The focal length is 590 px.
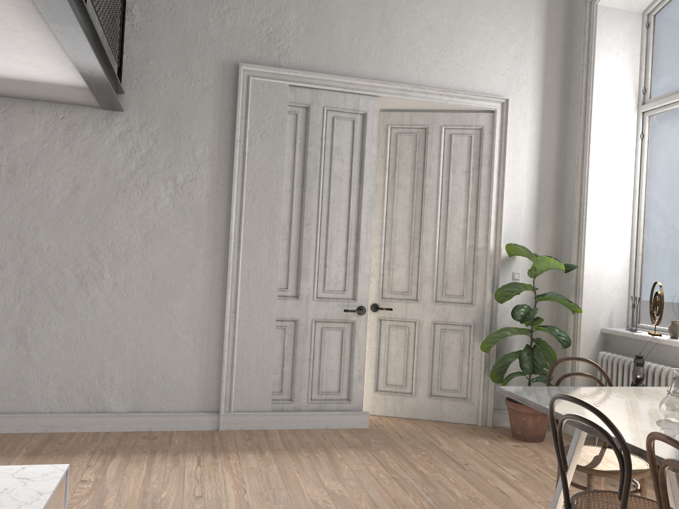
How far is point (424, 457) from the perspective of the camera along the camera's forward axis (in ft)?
14.0

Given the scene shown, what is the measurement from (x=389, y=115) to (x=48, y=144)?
2.87m

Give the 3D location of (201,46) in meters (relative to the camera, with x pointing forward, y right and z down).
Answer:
(4.65, -1.09, -1.69)

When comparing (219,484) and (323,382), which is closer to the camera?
(219,484)

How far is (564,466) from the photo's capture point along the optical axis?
2.40 meters

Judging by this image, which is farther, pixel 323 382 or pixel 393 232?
pixel 393 232

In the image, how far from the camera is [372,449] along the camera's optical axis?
4.40m

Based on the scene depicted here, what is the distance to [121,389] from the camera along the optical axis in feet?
14.8

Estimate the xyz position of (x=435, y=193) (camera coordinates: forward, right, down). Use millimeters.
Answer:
(5338, 870, -597)

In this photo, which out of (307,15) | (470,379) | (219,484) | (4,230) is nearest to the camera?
(219,484)

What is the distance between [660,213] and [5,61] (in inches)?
195

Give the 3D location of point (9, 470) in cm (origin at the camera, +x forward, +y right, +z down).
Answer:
(257, -144, 92)

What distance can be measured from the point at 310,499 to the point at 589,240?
326 cm

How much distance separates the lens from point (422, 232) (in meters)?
5.35

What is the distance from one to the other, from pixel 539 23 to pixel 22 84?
430 centimetres

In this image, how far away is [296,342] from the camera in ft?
15.9

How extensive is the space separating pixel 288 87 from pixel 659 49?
318 cm

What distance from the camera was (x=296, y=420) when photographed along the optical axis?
4814 mm

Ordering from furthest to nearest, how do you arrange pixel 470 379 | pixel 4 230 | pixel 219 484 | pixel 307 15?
pixel 470 379
pixel 307 15
pixel 4 230
pixel 219 484

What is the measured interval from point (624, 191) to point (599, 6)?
161 cm

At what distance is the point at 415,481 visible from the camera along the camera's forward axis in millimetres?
3780

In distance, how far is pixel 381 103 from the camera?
5.24 meters

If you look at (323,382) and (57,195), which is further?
(323,382)
